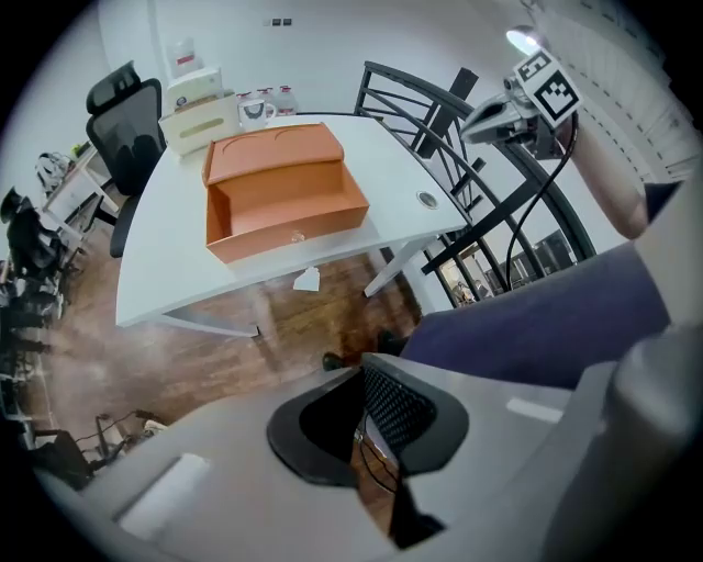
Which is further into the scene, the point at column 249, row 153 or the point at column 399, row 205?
The more distant is the point at column 399, row 205.

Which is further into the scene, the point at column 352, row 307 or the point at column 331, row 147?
The more distant is the point at column 352, row 307.

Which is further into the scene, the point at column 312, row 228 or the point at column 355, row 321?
The more distant is the point at column 355, row 321.

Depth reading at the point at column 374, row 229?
I'd estimate 31.2 cm.

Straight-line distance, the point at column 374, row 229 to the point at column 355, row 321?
About 80.4 cm.

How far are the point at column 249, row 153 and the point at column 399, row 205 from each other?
About 32.6 cm, straight-line.

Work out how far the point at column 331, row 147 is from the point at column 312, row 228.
Just about 17.9 cm.

